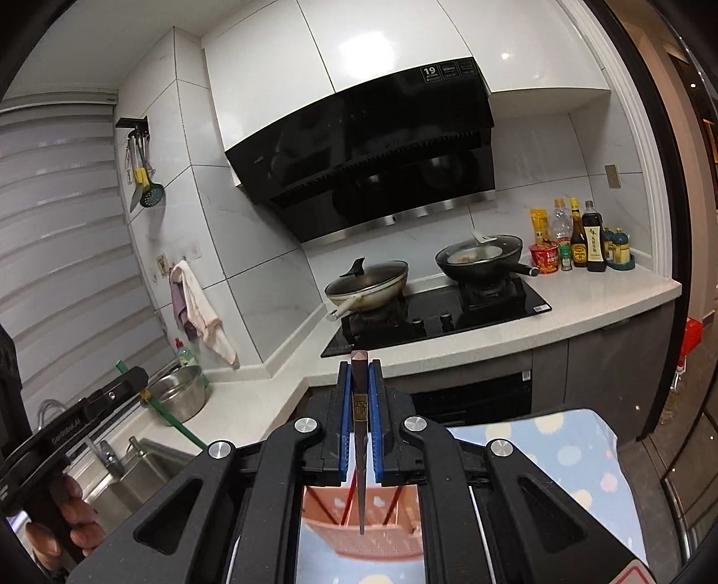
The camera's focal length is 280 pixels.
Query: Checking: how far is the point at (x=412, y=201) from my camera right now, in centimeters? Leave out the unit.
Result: 104.5
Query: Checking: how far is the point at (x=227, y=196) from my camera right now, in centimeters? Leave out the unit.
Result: 84.4
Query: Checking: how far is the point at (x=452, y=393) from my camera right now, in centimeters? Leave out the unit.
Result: 74.3
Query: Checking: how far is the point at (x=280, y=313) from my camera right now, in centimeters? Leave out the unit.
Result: 103.1
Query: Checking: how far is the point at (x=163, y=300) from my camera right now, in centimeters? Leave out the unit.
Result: 90.4
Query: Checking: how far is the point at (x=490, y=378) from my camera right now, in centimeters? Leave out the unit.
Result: 69.9
